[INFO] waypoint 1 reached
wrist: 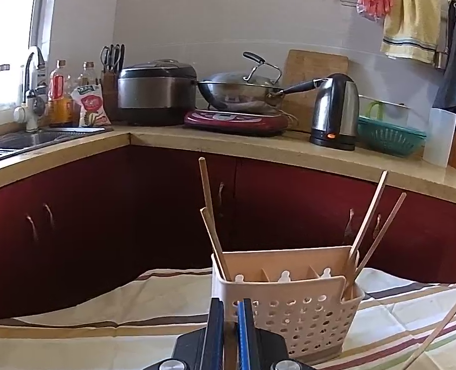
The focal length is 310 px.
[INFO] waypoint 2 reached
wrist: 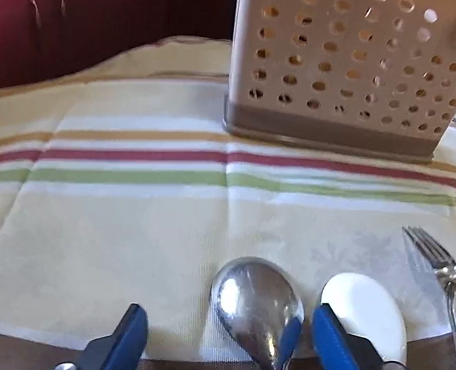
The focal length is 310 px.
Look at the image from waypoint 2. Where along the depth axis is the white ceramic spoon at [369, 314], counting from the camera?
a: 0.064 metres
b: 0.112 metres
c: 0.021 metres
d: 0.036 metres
b
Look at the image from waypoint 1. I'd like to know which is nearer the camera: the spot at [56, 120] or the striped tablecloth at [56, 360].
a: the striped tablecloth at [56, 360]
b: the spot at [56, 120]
a
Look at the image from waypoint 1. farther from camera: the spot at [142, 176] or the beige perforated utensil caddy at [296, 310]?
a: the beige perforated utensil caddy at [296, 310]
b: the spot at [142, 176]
b
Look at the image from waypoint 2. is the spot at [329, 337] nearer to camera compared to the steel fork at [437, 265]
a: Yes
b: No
a
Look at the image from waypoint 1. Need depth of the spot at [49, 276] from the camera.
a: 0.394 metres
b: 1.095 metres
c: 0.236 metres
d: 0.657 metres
d
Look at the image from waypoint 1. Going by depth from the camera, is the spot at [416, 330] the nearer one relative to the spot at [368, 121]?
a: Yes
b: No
a
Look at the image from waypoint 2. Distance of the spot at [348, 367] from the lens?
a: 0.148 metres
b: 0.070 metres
b
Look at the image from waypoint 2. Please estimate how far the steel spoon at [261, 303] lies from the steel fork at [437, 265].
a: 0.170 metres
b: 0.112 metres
b
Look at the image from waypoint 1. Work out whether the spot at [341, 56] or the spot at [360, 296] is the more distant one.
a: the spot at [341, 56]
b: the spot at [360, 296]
a
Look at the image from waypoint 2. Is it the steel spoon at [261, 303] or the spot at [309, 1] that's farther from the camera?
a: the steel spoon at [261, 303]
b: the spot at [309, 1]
b
